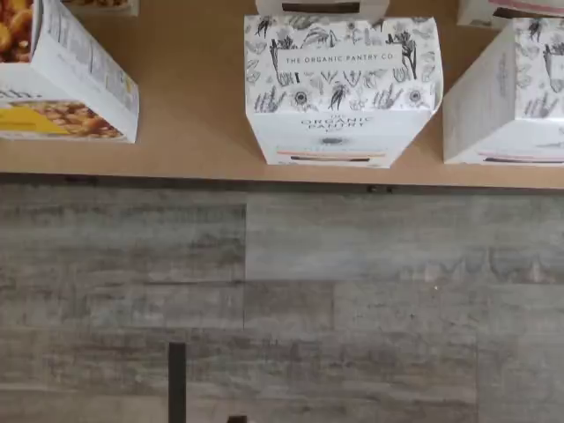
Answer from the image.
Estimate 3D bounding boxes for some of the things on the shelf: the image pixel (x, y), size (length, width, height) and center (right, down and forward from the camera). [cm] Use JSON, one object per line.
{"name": "white patterned box", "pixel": [320, 90], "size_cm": [12.1, 6.6, 19.2], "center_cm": [4.1, -8.0, 42.3]}

